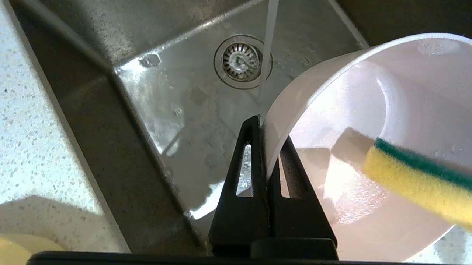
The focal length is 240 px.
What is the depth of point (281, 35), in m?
0.497
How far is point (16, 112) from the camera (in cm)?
22.3
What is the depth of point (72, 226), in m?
0.206
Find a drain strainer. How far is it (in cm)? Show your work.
Position in the image: (238, 54)
Edge pixels: (213, 59), (261, 63)
Span in pixels = √((261 - 213)² + (63 - 59)²) = 48 px
Actual span ≈ 9.6 cm
Depth = focal length × actual span / span in pixels = 240 × 9.6 / 48 = 48.0 cm
